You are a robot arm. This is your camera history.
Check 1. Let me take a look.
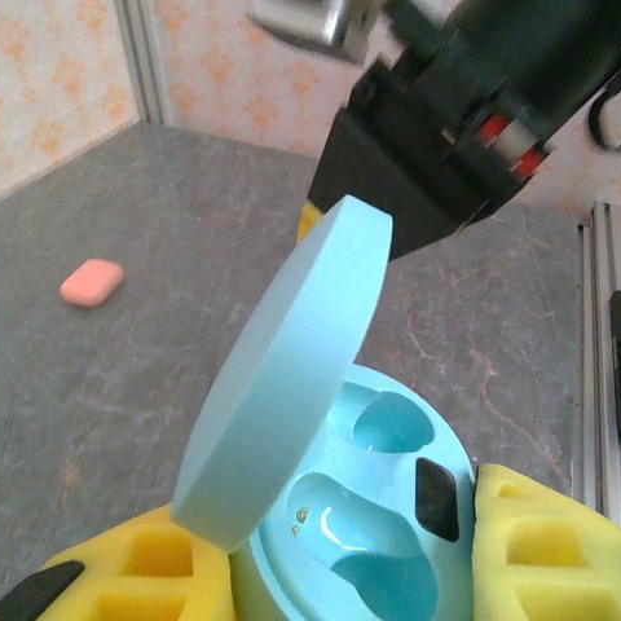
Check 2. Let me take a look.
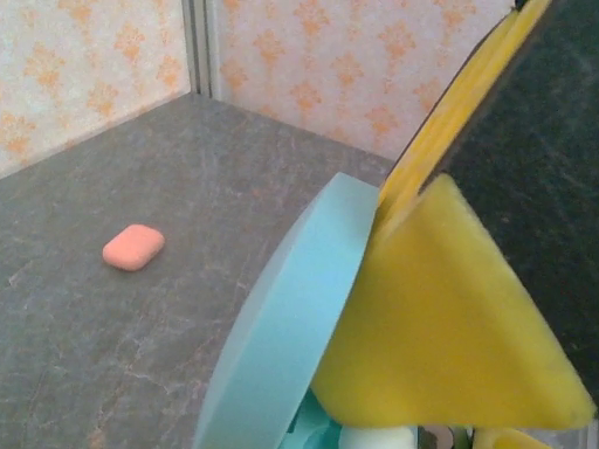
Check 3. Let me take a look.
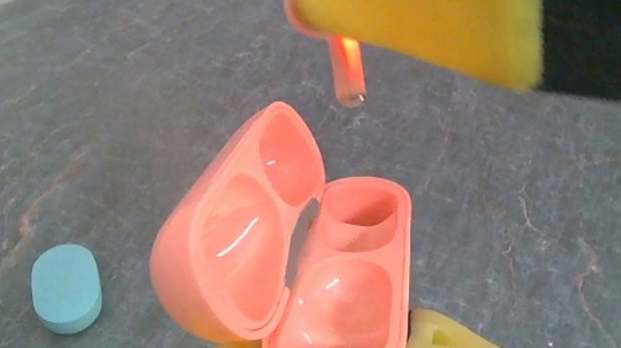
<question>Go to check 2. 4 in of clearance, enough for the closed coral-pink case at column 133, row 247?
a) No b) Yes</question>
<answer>b</answer>
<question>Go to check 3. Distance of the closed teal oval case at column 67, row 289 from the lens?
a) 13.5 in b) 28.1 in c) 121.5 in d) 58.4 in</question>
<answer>a</answer>
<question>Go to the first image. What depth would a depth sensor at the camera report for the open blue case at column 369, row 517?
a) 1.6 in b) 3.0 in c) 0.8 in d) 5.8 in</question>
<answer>b</answer>
